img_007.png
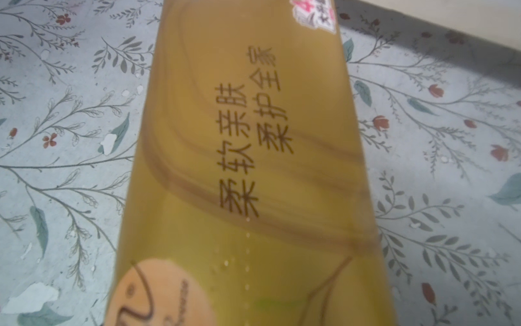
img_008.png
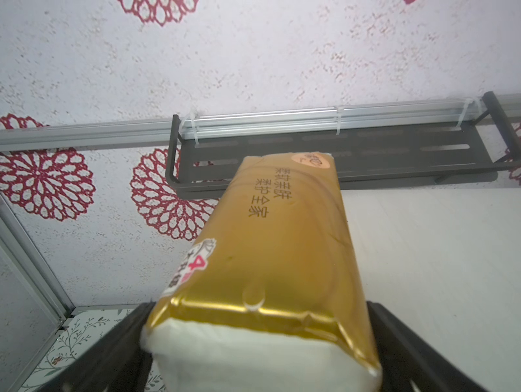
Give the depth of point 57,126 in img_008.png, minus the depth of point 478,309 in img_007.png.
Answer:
25.5 centimetres
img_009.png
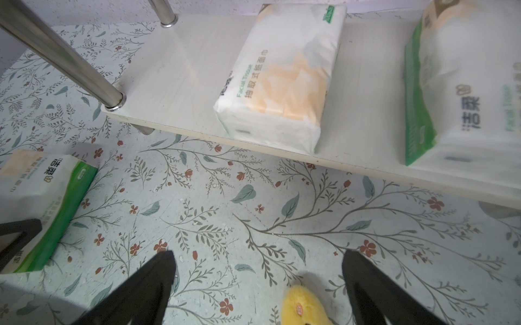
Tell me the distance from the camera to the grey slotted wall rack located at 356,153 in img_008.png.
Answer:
34.6 centimetres
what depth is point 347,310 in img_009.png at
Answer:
18.2 centimetres
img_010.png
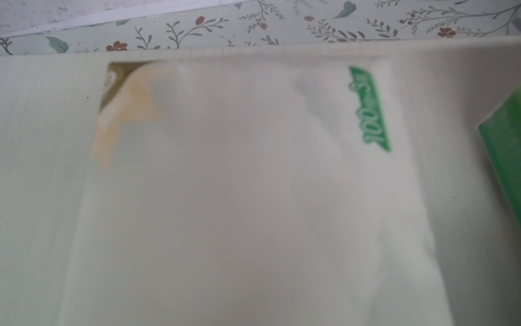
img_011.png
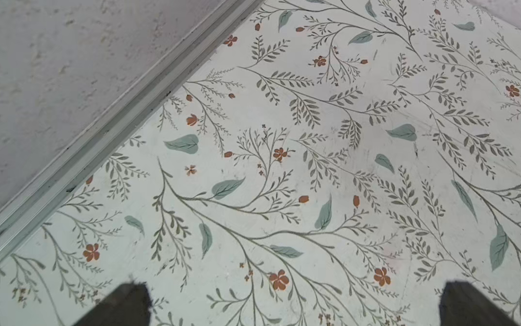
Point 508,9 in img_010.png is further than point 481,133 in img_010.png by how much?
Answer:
14.9 centimetres
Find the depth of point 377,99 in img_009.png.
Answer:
19.2 centimetres
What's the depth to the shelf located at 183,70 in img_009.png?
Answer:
25.6 centimetres
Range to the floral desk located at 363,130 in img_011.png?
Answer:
32.3 centimetres
